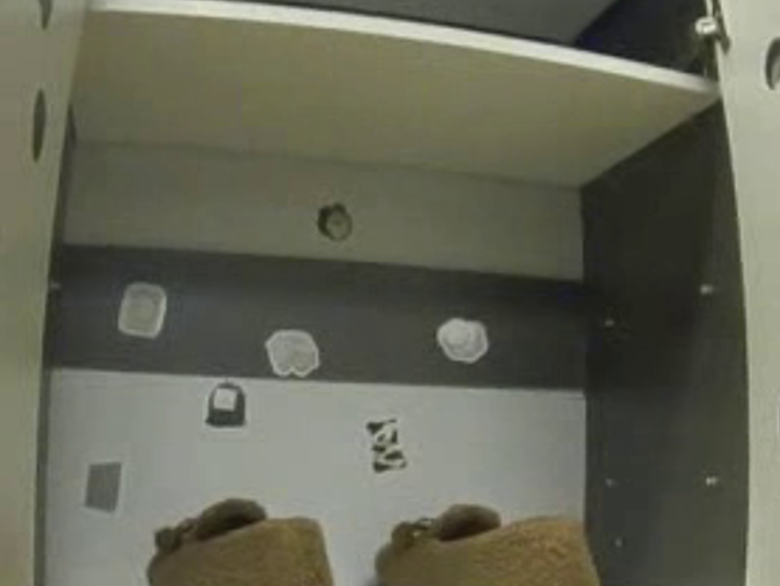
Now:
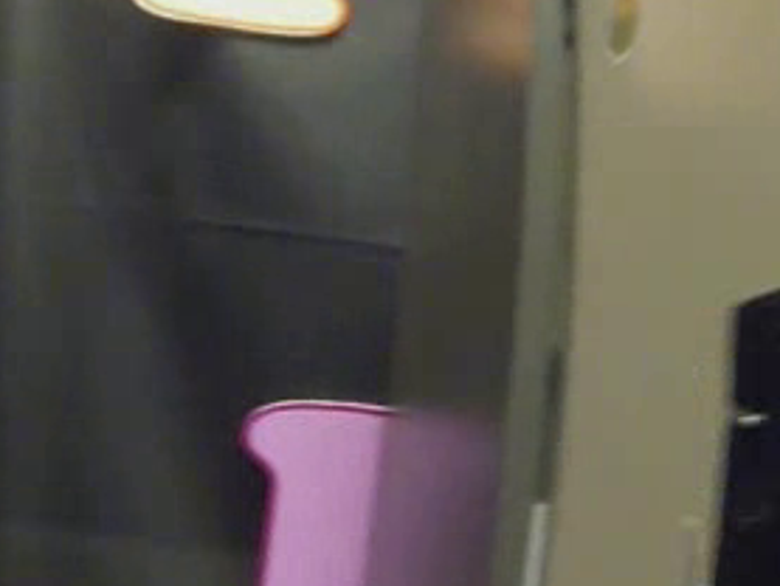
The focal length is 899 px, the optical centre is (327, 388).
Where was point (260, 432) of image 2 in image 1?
out of view
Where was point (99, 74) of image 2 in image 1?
out of view
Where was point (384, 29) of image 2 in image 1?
hidden
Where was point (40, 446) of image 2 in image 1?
out of view
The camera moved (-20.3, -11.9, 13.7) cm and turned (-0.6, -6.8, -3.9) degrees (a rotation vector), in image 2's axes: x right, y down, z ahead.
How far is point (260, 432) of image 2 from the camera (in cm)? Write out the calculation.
Same point in image 1: out of view, so can't triangulate
Depth ≈ 69.1 cm
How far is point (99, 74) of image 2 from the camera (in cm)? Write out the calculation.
Same point in image 1: out of view, so can't triangulate
Depth ≈ 68.4 cm
